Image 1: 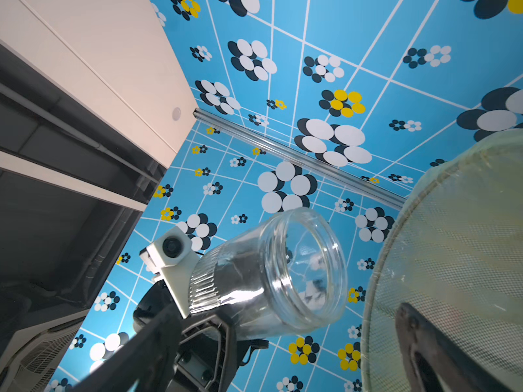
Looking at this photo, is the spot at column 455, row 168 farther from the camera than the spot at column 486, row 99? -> nope
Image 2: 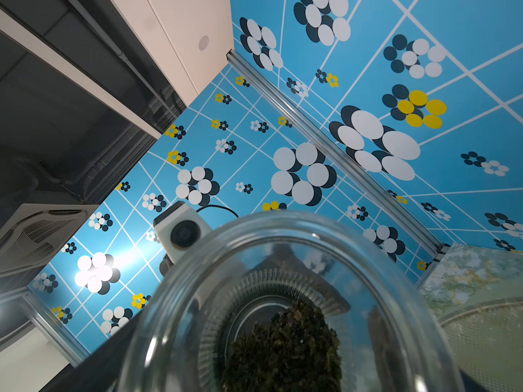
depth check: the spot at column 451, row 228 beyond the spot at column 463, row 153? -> yep
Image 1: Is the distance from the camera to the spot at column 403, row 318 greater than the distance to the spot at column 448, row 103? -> nope
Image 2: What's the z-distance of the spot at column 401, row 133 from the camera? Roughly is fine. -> around 51 cm
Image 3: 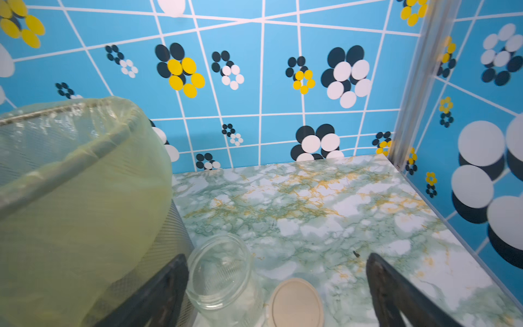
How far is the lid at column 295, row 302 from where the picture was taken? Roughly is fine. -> around 27 cm
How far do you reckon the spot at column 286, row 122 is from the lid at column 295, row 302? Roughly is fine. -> around 38 cm
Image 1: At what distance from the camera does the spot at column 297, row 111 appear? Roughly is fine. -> around 65 cm
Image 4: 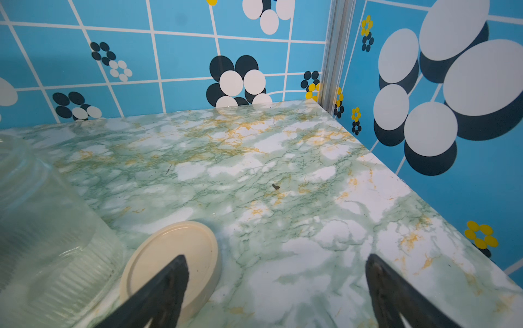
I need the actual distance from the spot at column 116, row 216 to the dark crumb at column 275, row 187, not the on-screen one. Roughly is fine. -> around 20 cm
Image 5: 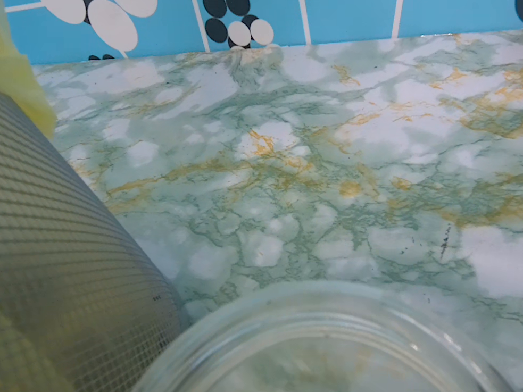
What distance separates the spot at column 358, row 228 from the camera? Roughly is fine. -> around 23 cm
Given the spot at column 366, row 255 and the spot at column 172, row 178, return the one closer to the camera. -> the spot at column 366, row 255
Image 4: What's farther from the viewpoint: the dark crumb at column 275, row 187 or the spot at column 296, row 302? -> the dark crumb at column 275, row 187
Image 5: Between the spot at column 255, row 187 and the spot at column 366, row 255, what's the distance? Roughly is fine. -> around 10 cm
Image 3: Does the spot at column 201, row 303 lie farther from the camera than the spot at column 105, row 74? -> nope
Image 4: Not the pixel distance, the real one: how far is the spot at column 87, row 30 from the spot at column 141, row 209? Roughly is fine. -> around 34 cm
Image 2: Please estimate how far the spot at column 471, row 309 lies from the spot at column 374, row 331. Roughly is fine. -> around 24 cm
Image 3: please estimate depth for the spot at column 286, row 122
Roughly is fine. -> around 51 cm
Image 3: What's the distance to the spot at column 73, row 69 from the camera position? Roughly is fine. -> around 44 cm
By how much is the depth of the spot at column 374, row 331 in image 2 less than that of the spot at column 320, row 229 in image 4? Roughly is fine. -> 12 cm
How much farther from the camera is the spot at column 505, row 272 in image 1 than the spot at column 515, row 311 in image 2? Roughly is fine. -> 4 cm
